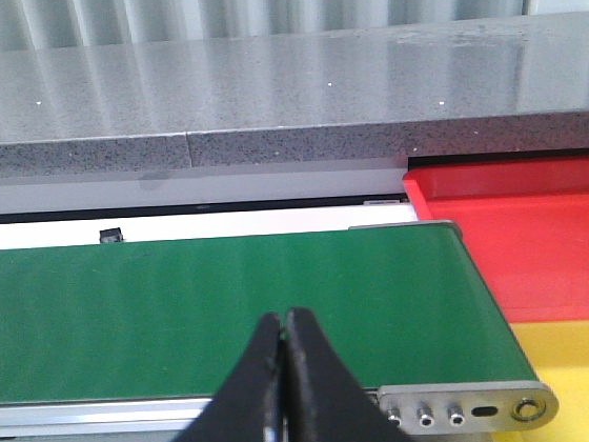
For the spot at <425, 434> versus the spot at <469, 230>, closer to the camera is the spot at <425, 434>.
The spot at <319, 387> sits 0.082 m from the camera.
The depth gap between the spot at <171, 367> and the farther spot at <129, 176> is 0.287 m.
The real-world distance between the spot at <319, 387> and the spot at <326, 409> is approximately 0.006 m.
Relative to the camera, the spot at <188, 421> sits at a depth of 0.251 m.
